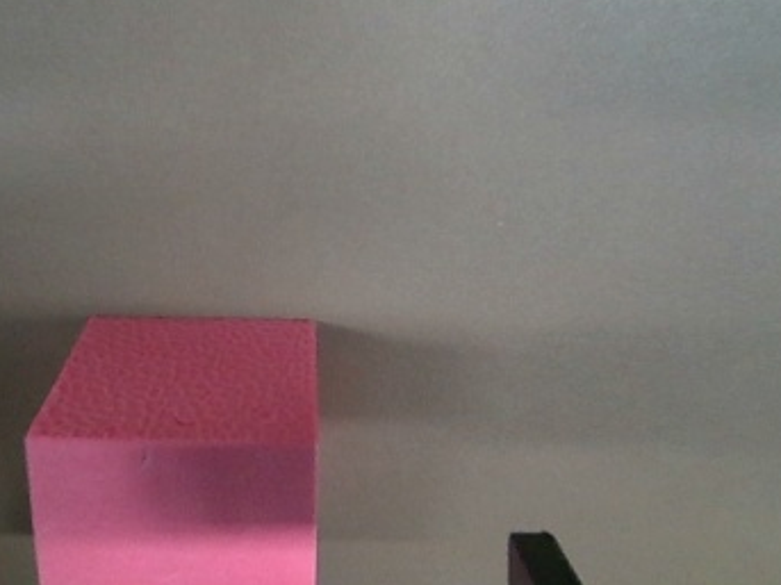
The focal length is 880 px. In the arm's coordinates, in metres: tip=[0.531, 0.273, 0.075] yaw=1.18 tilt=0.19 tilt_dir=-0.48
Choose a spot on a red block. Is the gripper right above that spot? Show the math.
Red block: pixel (181, 522)
Spot straight below the gripper: (258, 494)
Gap right in the image ~ -0.016 m
Gap up in the image ~ -0.006 m
Image right, in the arm's axes = (cos(yaw), sin(yaw)) = (cos(1.18), sin(1.18)) = (0.381, 0.925)
Image up, in the arm's axes = (-sin(yaw), cos(yaw)) = (-0.925, 0.381)
Move = gap right * image right + gap up * image up = -0.016 * (0.381, 0.925) + (-0.006) * (-0.925, 0.381) = (-0.001, -0.017) m
New position = tip + move = (0.531, 0.273) + (-0.001, -0.017) = (0.530, 0.256) m
Distance to move = sqrt((-0.001)**2 + (-0.017)**2) = 0.017 m
Lined up (within 0.02 m)? 0.017 < 0.02, so yes
